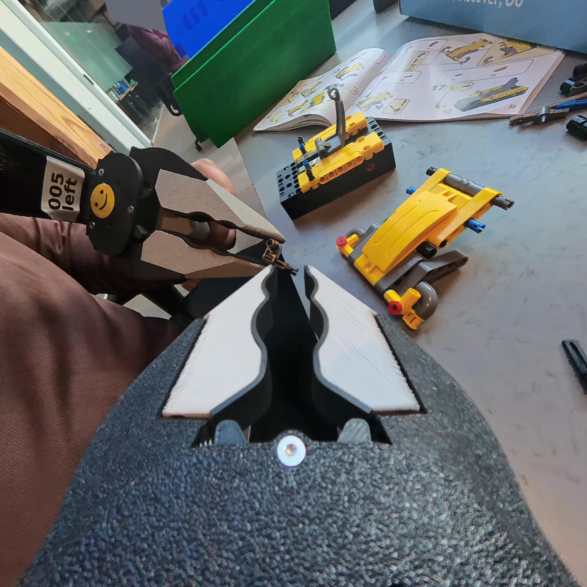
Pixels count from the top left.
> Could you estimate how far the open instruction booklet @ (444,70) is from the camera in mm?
247 millimetres
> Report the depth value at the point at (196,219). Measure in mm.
174 millimetres
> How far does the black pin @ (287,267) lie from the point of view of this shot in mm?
158 millimetres
